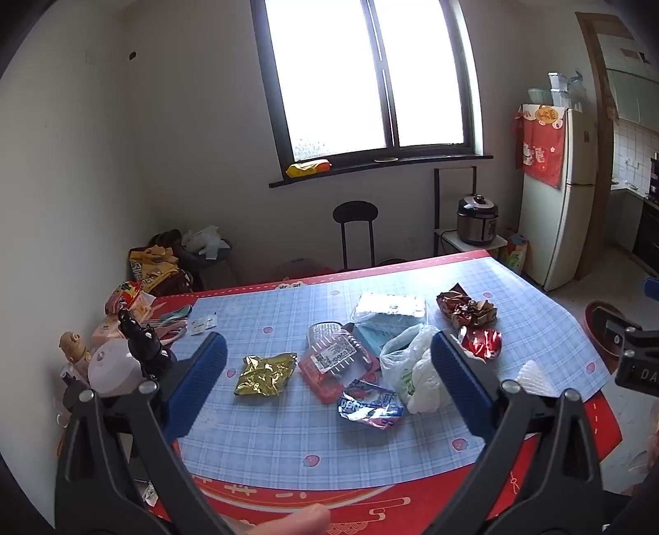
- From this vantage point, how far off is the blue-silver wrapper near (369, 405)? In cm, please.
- About 41.3 centimetres from the camera.
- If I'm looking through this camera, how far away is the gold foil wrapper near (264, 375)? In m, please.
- Roughly 0.512 metres from the viewpoint.
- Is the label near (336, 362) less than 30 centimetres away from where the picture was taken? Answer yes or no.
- No
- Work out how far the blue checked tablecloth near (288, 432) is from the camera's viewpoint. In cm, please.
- The camera is 40.0 centimetres from the blue checked tablecloth near (288, 432).
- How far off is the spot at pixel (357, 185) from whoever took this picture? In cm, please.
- Estimated at 148.3 centimetres.
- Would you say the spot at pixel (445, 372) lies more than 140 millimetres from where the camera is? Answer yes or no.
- No
